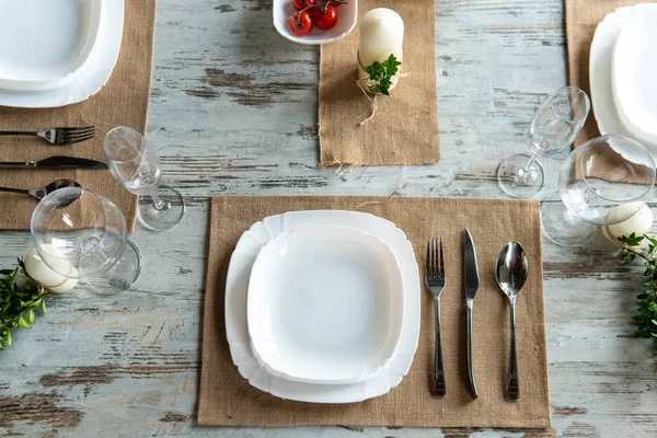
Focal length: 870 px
Input: Estimate the true distance between the burlap placemat seen at x=415, y=387 and the silver knife seen at x=469, y=301. (in cm) Just the number.
Output: 12.6
Input: Quick one: depth of the white bowl seen at x=325, y=306, in cm? Just the number.
Output: 108.6
Input: What's the length of the vector from the white square plate seen at x=242, y=289 to the white bowl seen at x=325, y=306, in cm? Just the number.
Output: 10.6
Input: Estimate depth: the silver spoon seen at x=511, y=288. (in cm) Just the number.
Output: 109.6
